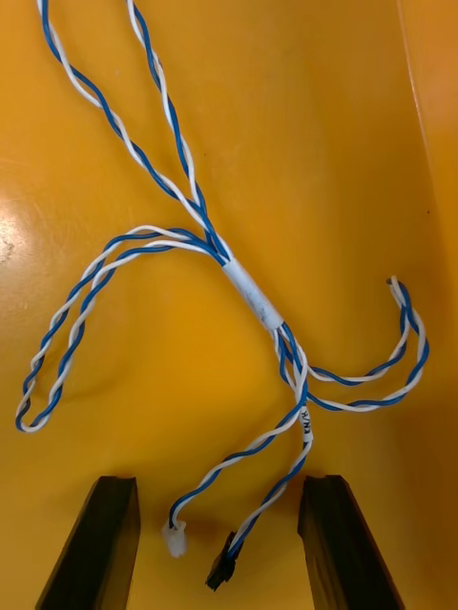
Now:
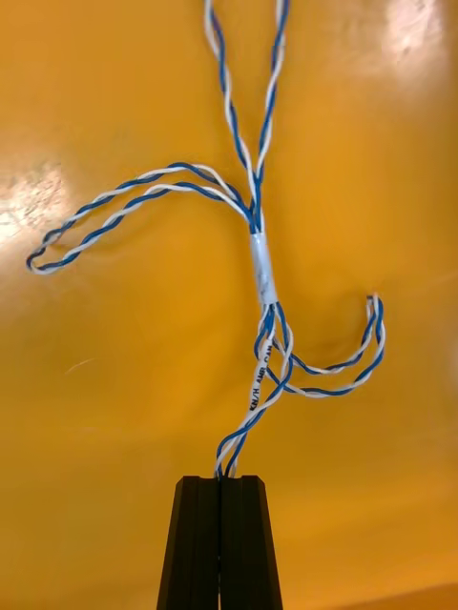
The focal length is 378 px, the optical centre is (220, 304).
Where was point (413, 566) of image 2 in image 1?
out of view
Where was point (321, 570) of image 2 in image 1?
out of view
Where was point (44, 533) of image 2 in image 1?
out of view
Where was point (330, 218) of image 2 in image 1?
[190, 352]
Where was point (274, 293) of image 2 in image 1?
moved
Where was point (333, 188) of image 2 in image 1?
[192, 320]
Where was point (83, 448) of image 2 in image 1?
out of view
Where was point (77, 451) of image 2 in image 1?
out of view
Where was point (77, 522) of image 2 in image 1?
out of view
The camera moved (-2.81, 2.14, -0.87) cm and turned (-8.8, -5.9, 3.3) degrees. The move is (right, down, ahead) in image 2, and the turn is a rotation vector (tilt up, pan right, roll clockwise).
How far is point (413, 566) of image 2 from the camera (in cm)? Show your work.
Same point in image 1: out of view, so can't triangulate
Depth ≈ 15.1 cm
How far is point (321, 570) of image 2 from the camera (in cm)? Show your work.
Same point in image 1: out of view, so can't triangulate
Depth ≈ 15.4 cm
